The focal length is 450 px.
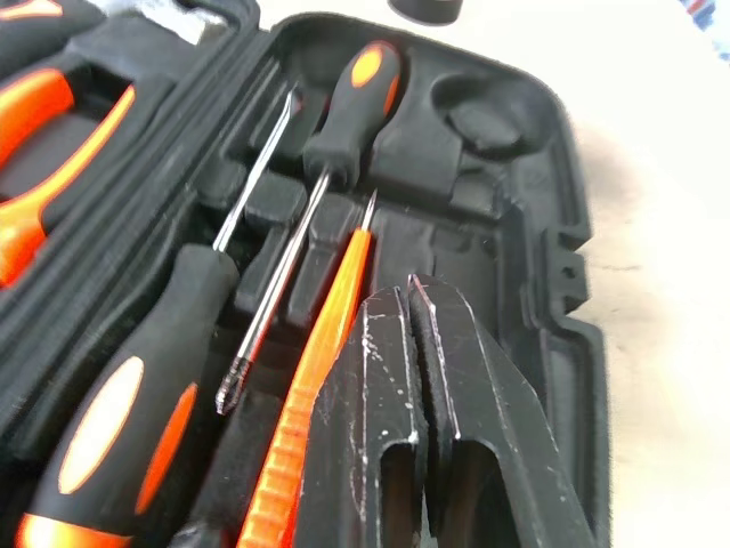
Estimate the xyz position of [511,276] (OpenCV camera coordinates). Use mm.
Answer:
(51, 0, 157)

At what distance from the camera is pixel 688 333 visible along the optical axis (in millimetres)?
172

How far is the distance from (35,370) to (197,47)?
0.443 ft

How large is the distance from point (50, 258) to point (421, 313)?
0.10 m

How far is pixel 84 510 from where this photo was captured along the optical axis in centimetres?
8.7

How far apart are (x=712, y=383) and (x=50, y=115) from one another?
0.25 metres

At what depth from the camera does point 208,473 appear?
0.346 feet

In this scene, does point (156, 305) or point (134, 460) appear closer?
point (134, 460)

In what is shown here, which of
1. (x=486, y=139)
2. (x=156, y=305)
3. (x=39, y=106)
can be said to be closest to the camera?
(x=156, y=305)

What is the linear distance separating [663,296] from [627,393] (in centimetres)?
5.4

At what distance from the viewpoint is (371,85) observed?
18.9cm

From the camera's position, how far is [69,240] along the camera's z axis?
11.9cm

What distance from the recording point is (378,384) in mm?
60

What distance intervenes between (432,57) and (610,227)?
0.11 meters

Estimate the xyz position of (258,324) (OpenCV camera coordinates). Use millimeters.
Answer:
(-30, 14, 128)

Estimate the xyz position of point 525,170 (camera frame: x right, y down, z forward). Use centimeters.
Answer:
(6.5, -4.3, 18.1)

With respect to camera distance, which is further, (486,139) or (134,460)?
(486,139)

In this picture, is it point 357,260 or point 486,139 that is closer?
point 357,260

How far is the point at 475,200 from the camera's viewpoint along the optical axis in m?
0.17

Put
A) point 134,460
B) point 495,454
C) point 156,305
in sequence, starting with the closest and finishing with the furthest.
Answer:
point 495,454 → point 134,460 → point 156,305

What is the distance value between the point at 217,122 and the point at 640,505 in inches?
7.00

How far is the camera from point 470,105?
0.20 meters

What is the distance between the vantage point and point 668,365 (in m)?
0.16
